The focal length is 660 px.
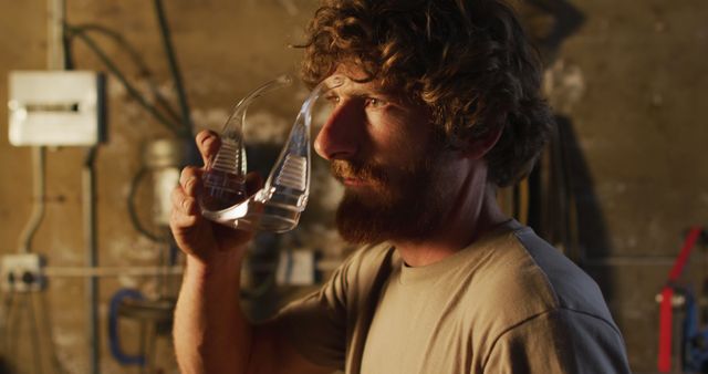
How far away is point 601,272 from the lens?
2.49 meters

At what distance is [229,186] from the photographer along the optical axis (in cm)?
100

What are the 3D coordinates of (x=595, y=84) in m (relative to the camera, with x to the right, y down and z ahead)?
(0.90, -0.38, 2.46)

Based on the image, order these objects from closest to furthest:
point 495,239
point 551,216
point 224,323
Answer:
point 495,239
point 224,323
point 551,216

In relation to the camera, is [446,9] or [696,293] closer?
[446,9]

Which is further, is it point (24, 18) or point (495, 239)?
point (24, 18)

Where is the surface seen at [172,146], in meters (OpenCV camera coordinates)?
(-0.64, -0.14, 2.30)

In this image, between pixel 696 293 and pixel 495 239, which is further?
pixel 696 293

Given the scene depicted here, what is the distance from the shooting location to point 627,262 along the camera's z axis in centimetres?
248

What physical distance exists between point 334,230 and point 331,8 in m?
1.50

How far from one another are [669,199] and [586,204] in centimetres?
31

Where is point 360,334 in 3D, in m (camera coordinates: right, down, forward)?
(0.01, 0.25, 1.12)

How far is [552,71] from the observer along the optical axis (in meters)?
2.47

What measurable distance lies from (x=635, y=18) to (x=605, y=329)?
2003mm

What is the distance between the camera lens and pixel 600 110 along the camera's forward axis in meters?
2.47

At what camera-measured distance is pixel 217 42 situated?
2516 mm

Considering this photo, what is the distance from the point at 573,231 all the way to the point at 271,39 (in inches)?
52.6

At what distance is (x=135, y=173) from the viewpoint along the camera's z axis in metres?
2.52

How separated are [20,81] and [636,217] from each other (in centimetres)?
234

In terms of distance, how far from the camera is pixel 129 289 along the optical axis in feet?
8.25

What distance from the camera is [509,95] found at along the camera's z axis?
104 centimetres

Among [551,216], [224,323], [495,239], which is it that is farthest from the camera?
[551,216]

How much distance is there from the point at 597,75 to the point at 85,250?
204cm
